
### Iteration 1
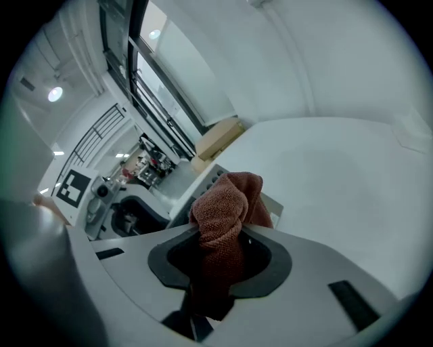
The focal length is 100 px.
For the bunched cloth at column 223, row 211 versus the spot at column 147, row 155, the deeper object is the spot at column 147, row 155.
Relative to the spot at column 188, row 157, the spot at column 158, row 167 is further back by 45.4 cm.
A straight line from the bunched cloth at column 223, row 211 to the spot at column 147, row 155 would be 389.4 cm long.

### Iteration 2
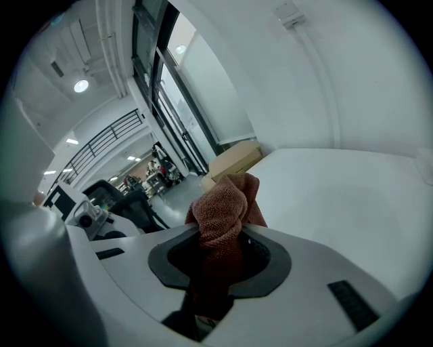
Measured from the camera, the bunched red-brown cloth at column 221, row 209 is 8.4 cm away.
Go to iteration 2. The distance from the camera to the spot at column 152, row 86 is 167.4 cm.
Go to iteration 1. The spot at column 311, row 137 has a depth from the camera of 22.9 cm.
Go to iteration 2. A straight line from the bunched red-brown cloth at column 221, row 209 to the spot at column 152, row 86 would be 296.7 cm long.
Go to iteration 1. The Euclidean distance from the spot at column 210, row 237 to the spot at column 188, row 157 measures 289.6 cm.
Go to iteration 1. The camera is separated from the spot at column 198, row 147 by 55.6 cm.
